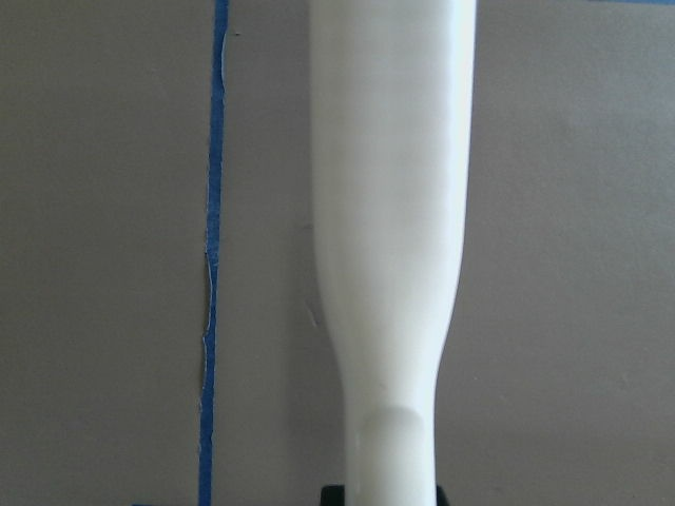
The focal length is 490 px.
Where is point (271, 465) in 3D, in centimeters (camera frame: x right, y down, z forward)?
(-5.2, 16.7, 37.9)

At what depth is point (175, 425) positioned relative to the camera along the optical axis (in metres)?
0.378

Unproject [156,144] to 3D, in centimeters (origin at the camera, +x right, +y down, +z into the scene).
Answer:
(-13.3, -7.8, 35.5)

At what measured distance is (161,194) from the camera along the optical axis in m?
0.359

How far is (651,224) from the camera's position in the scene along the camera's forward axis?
0.351 m

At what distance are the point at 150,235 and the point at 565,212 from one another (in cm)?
30.5

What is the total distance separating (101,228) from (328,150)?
0.286m

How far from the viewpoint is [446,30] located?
0.135m

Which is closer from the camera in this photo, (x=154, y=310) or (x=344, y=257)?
(x=344, y=257)

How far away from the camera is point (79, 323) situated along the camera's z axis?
371mm

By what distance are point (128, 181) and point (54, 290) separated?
10.2cm

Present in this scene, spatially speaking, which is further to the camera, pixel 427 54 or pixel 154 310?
pixel 154 310

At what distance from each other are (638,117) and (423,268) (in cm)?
30.2

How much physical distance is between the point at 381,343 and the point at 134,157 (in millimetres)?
294

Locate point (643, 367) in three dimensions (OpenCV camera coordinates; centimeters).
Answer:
(22.7, 8.7, 36.3)

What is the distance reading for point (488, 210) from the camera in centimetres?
35.3

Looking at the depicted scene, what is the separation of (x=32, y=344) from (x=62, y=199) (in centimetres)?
11.5

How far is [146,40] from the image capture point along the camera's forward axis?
0.348 metres

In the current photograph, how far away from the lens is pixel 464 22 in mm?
142

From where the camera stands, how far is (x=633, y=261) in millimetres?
355

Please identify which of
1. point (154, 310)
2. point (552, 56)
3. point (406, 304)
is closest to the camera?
point (406, 304)

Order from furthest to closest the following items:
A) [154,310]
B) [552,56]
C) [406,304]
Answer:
[154,310] > [552,56] > [406,304]

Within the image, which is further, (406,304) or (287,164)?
(287,164)
